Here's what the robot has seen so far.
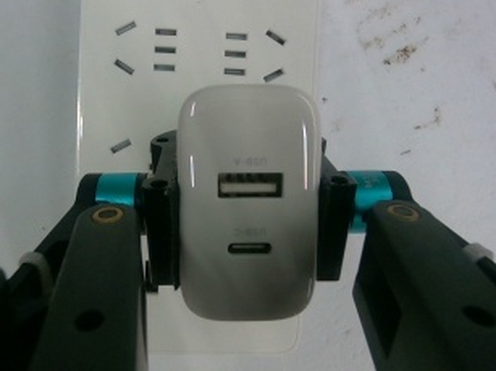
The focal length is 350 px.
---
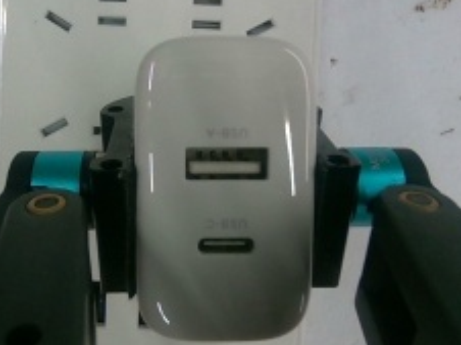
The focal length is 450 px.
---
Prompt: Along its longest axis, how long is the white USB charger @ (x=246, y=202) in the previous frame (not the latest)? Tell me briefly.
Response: around 6.1 centimetres

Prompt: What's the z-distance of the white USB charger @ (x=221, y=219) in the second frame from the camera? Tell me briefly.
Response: Somewhere near 8.7 centimetres.

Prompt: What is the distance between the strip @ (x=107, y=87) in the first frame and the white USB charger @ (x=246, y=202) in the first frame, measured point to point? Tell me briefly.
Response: About 7.0 centimetres, straight-line.

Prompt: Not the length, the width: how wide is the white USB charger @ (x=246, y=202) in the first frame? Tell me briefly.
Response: Roughly 3.4 centimetres.

